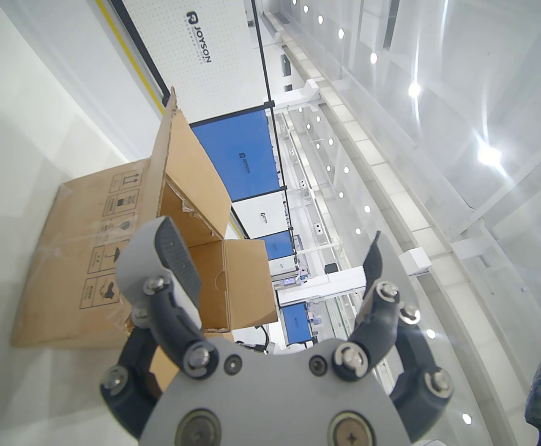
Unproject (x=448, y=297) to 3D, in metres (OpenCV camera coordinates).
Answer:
(3.716, 1.630, 4.157)

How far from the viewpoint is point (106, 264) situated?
0.21m

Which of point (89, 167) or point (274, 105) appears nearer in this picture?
point (89, 167)

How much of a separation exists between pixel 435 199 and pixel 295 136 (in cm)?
531.3

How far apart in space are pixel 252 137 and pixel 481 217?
4728 mm

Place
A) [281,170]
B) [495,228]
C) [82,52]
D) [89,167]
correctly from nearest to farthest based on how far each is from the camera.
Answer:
1. [89,167]
2. [82,52]
3. [281,170]
4. [495,228]

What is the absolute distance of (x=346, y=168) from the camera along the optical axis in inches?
265.85

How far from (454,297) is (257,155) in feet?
16.41

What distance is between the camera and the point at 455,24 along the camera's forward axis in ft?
9.98

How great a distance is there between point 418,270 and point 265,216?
11.927 feet

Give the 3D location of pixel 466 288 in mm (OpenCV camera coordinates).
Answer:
(4163, 1439, 4159)

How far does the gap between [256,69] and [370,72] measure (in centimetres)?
509.1

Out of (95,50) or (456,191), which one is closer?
(95,50)

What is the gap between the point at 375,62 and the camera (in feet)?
16.50

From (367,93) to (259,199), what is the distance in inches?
188.16

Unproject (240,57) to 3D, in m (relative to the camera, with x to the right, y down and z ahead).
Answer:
(-0.343, -1.591, 1.874)

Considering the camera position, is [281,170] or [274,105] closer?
[274,105]

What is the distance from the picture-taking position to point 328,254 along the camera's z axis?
22.516 feet

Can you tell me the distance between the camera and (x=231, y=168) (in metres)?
2.91

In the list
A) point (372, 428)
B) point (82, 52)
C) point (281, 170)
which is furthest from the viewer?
point (281, 170)

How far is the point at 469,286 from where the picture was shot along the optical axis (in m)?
4.16

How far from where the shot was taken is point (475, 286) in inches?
157.09

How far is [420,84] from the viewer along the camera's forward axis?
13.601 ft
